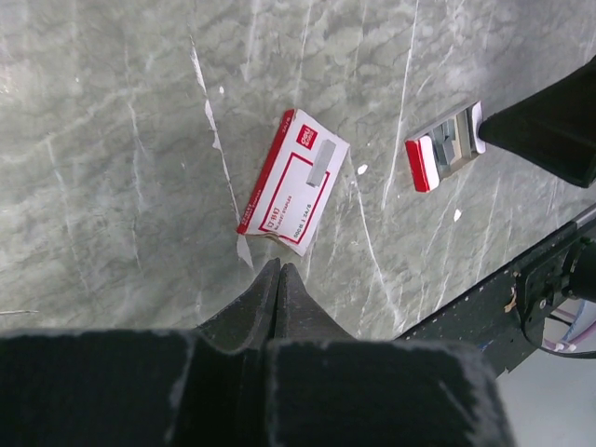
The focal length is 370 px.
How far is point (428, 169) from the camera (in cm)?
24.0
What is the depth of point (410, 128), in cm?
23.8
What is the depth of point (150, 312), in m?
0.173
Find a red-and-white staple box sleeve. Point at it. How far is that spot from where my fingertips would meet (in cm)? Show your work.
Where the fingertips would meet: at (282, 269), depth ≈ 14.9 cm
Red-and-white staple box sleeve: at (307, 154), depth ≈ 18.7 cm
Forward = object depth - fingertip depth = 18.7 - 14.9 = 3.8 cm
Right of the fingertips ≈ 1.2 cm
Down from the fingertips ≈ -5.4 cm
Total distance = √(forward² + right² + down²) = √(3.8² + 1.2² + (-5.4)²) = 6.7 cm
